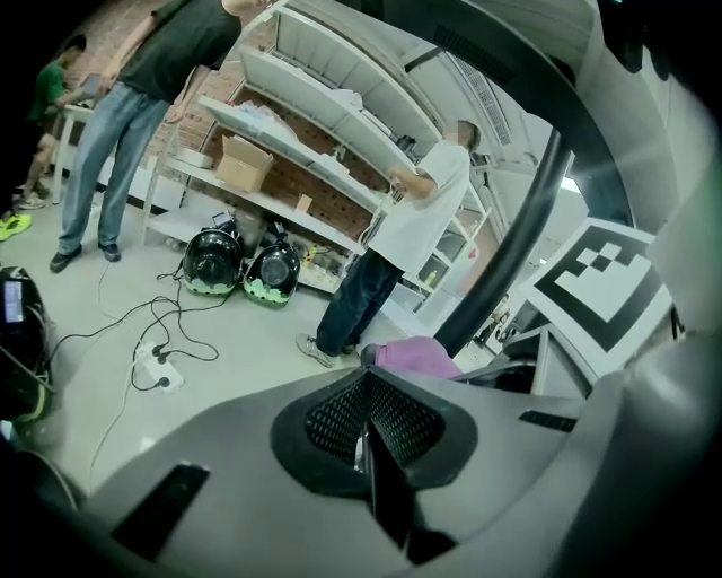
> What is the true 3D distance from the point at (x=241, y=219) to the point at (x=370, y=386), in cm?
134.6 cm.
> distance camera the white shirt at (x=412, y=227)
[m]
0.708 m.
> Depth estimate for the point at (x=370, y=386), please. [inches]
3.8 in.
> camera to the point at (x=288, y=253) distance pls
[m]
1.049 m.
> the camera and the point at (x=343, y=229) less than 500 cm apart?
Yes.
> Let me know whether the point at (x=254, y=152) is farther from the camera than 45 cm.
Yes.
